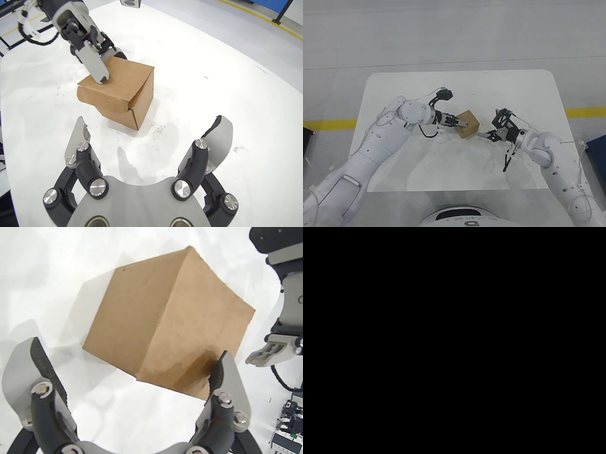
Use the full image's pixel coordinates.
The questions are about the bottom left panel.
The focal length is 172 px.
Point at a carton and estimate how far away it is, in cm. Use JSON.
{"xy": [168, 321], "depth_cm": 9.4}
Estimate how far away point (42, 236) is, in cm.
11.6
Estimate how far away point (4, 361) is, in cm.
11.9
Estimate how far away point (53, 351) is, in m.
0.14
